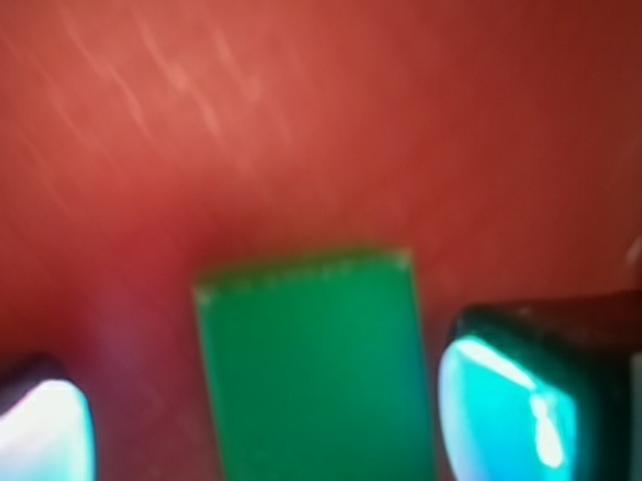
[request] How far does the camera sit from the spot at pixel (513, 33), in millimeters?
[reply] Estimated at 88 millimeters.
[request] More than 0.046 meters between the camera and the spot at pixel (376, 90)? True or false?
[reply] true
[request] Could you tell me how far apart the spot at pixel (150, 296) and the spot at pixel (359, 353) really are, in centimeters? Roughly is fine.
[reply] Close to 4 centimeters.
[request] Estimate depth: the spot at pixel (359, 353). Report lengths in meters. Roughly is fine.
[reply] I'd say 0.07 meters.
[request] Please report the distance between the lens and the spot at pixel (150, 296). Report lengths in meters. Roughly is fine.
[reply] Roughly 0.08 meters.
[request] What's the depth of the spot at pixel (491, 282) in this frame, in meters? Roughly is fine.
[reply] Approximately 0.09 meters.
